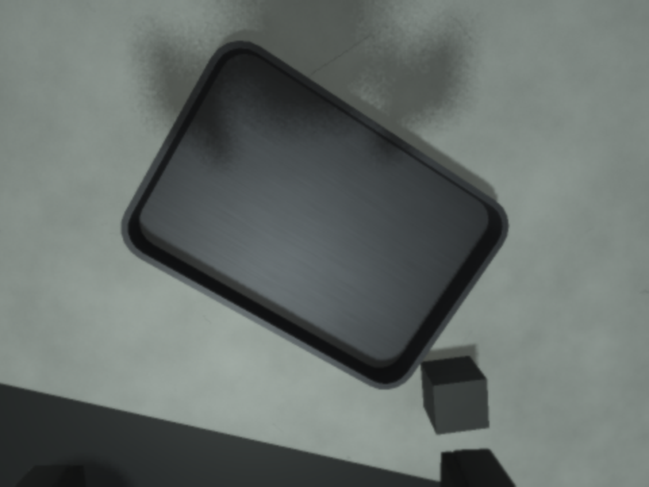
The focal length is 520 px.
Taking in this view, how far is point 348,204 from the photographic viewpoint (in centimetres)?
29.1

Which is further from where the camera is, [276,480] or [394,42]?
[276,480]

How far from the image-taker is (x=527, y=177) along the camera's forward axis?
0.972 feet

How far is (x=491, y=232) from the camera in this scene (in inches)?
11.43

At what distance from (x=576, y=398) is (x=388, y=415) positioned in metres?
0.120

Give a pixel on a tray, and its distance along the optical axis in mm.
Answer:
(311, 218), 291 mm

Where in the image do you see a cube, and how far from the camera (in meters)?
[454,395], 0.289 meters

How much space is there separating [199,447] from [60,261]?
0.450ft

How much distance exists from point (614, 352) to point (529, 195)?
11.6cm

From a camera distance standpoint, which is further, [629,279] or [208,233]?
[629,279]

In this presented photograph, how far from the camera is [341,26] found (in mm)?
273

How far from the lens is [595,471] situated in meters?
0.341

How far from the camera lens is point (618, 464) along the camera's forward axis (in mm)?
341

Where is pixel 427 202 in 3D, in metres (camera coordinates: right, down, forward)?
(0.058, -0.023, 0.293)

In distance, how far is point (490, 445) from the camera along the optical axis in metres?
0.332

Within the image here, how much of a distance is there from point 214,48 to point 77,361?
194mm

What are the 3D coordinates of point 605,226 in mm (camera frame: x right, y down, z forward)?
(164, -10, 305)

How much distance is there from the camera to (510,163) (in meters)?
0.294
